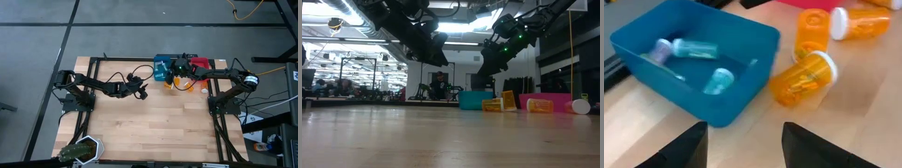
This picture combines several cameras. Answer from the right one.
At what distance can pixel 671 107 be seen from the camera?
30.4 cm

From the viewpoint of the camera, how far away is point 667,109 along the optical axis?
0.30 m

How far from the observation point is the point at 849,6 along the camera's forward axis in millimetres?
470

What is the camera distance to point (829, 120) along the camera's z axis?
0.29m

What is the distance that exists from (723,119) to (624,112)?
0.436 feet

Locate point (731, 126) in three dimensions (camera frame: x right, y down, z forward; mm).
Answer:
(-25, 48, 285)

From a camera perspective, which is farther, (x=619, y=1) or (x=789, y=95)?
(x=619, y=1)

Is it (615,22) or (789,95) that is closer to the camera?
(789,95)

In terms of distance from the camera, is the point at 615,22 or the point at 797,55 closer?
the point at 797,55

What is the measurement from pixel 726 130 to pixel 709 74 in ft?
0.32

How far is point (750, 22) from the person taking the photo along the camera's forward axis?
31.5 cm

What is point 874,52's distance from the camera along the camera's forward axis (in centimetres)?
37.8

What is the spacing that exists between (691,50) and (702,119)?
0.374ft

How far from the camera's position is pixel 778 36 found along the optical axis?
0.30 meters

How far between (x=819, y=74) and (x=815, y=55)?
0.02m

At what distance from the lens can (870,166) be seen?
73mm

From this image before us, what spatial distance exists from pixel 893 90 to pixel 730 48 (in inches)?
8.46

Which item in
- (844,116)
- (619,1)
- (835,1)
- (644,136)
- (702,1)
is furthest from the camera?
(619,1)

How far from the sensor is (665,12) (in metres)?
0.36

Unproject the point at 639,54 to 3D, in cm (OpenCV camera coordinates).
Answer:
(-16.2, -4.3, 34.1)

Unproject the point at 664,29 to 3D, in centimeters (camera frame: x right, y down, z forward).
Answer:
(-13.3, -8.2, 36.4)

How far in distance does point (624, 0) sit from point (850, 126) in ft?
8.89

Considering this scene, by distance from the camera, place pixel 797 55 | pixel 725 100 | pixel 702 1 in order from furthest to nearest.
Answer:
pixel 702 1
pixel 797 55
pixel 725 100
